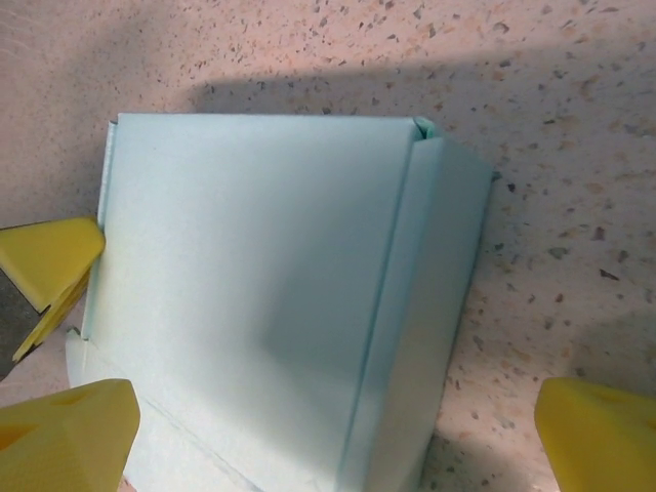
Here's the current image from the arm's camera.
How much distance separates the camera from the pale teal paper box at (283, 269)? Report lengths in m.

roughly 0.106 m

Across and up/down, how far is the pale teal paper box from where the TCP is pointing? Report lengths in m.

left by 0.014 m; up by 0.021 m

